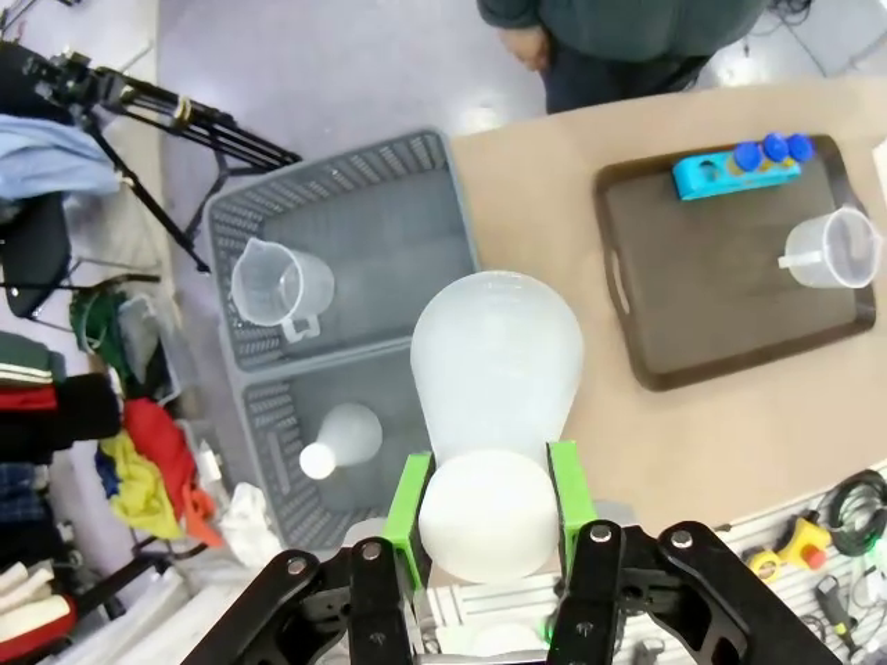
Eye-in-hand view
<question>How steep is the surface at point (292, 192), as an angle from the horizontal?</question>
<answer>87°</answer>
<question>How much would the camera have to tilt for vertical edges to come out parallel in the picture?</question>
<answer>81°</answer>
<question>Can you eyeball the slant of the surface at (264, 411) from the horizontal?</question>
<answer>86°</answer>
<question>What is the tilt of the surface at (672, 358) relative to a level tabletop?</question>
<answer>1°</answer>
